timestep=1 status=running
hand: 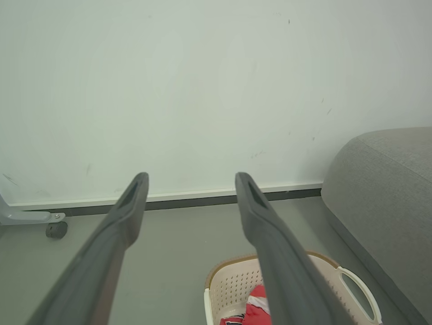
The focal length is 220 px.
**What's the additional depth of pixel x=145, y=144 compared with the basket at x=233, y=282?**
0.181 m

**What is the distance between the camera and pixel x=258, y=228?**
0.086 m

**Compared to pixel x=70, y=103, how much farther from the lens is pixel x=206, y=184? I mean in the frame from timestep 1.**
0.210 m

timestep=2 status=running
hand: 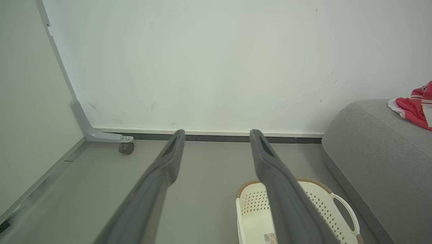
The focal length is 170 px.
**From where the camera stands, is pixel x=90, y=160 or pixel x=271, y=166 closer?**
pixel x=271, y=166

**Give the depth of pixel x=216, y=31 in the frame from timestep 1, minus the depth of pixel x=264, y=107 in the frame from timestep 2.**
-0.171 m

